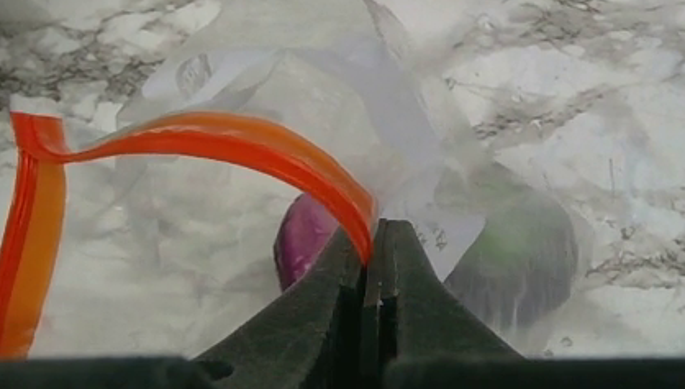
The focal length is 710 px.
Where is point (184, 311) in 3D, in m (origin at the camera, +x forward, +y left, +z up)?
(0.436, 0.092, -0.068)

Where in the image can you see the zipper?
(192,140)

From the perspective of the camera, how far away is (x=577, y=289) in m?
0.40

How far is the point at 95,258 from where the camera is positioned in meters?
0.45

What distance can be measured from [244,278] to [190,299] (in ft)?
0.11

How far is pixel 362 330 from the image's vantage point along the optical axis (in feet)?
0.34

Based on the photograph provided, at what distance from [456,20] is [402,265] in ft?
1.13

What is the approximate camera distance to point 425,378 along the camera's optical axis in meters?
0.04

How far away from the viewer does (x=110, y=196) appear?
0.45 metres

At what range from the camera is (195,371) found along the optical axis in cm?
3.9

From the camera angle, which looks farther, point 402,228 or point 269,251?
point 269,251

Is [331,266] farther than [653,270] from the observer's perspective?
No

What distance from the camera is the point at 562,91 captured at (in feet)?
1.36

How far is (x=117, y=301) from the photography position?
0.44 m

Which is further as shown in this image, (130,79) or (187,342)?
(130,79)

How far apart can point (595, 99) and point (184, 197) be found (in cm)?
25.6

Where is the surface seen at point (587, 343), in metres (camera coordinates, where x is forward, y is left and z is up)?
(0.396, -0.139, -0.084)

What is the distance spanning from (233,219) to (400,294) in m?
0.35
